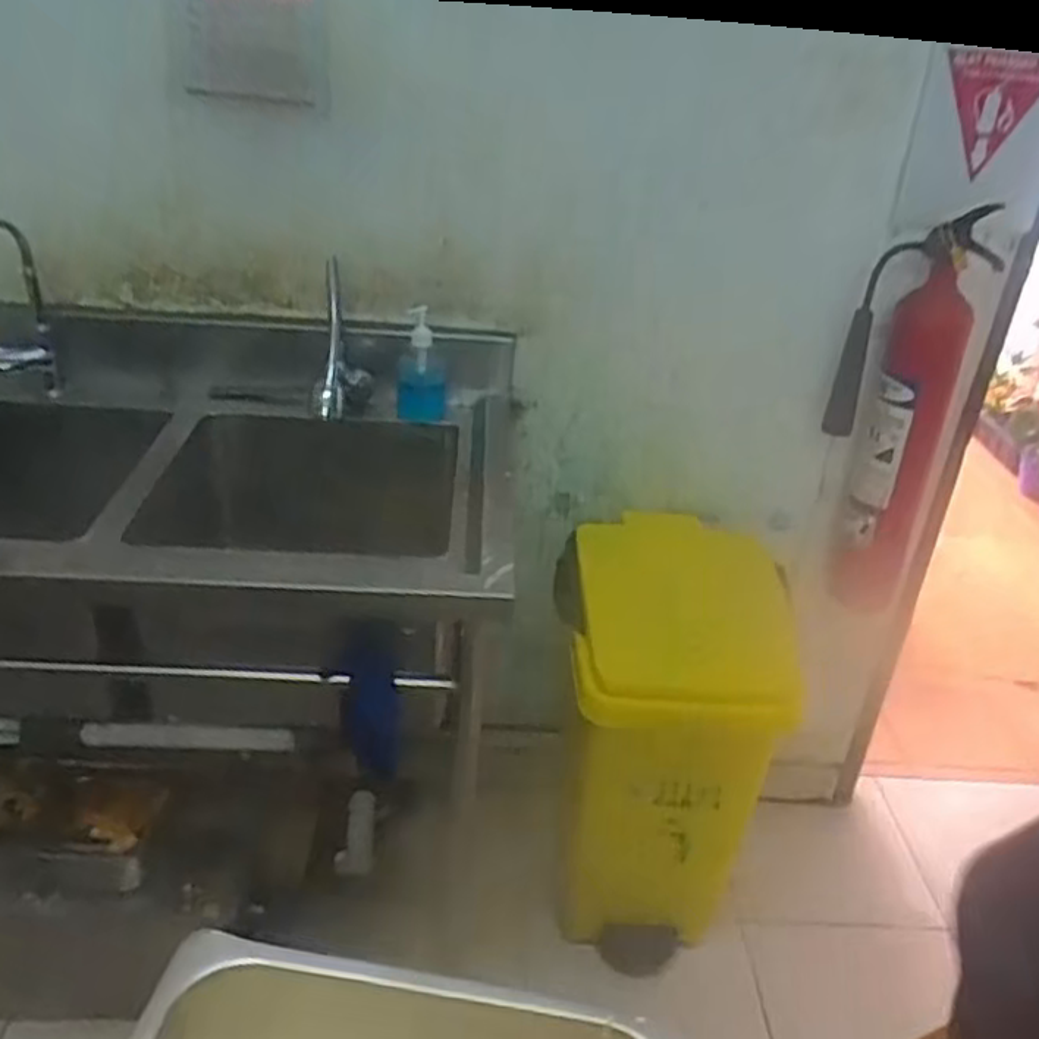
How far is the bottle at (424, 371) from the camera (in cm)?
145.1
